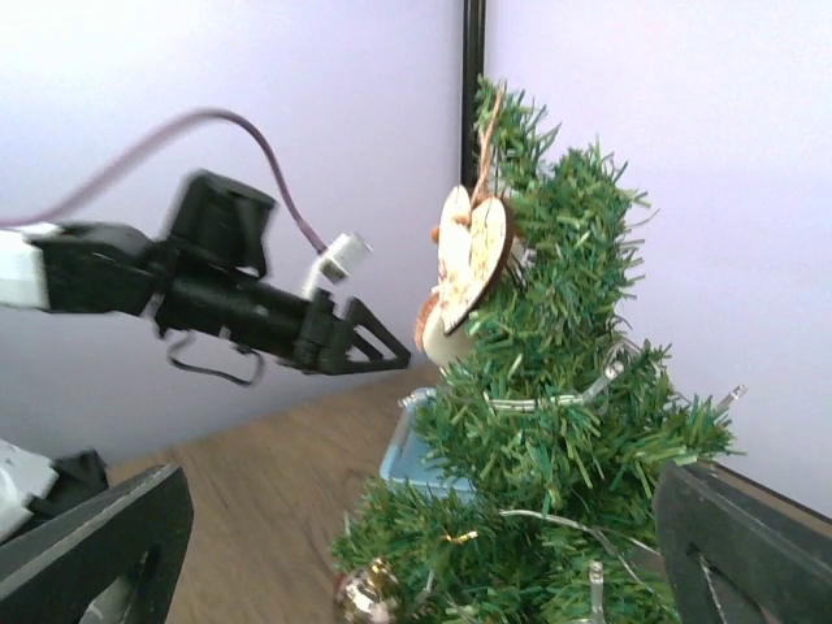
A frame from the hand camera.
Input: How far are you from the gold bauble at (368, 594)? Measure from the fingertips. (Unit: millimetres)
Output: Approximately 195 mm.
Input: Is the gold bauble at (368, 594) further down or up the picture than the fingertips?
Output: Down.
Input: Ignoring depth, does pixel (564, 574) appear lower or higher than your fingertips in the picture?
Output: Lower.
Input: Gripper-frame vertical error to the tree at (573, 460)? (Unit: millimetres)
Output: Down: 76 mm.
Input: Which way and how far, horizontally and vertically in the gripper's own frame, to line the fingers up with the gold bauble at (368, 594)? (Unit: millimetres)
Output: Left: 26 mm, then down: 166 mm.
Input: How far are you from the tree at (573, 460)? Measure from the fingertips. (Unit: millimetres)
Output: Approximately 138 mm.
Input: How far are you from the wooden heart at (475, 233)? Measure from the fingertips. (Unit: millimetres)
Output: Approximately 178 mm.
